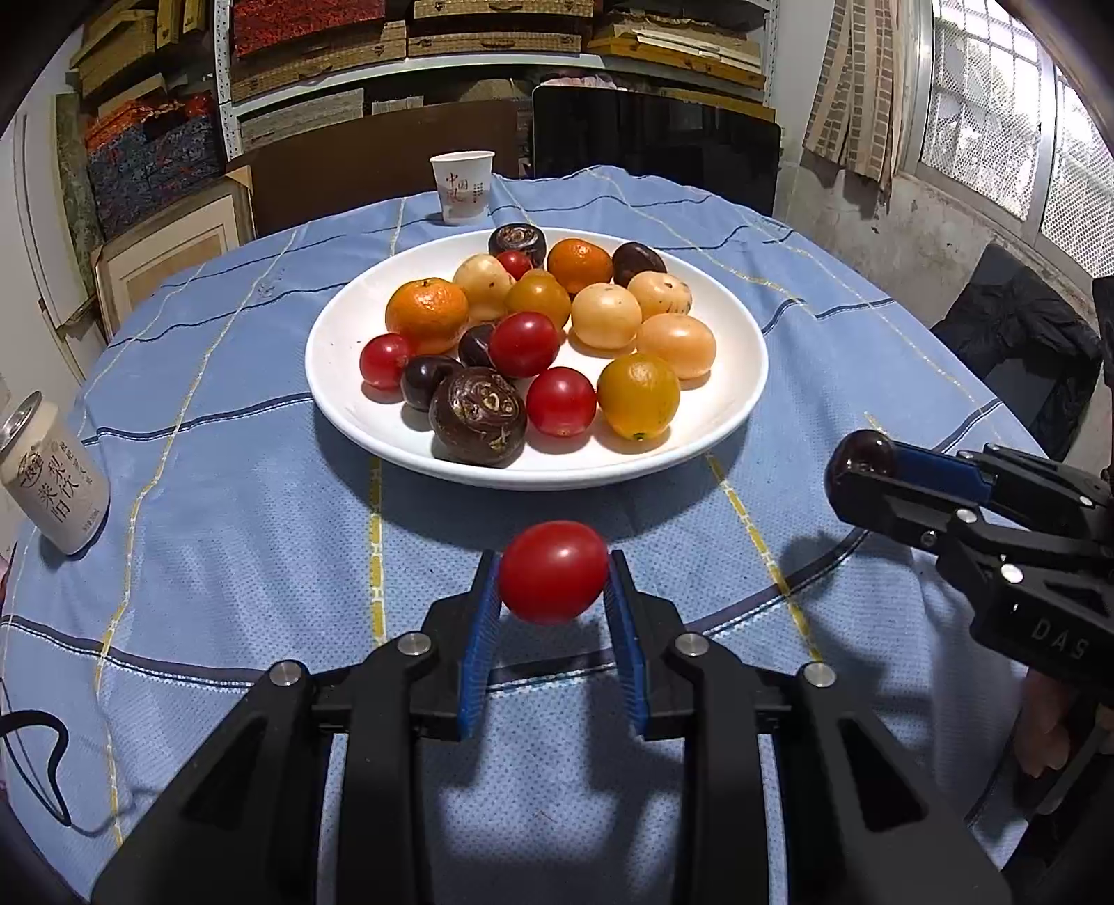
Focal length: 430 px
> Distance from the white paper cup @ (461, 186) to the red tomato @ (554, 582)? Report lengths in metres.
0.449 m
> Tell which is farther away: the red tomato or the white paper cup.
The white paper cup
> Is the red tomato small enough across to fit a 0.017 m opening? Write 1 for yes and 0 for no.
0
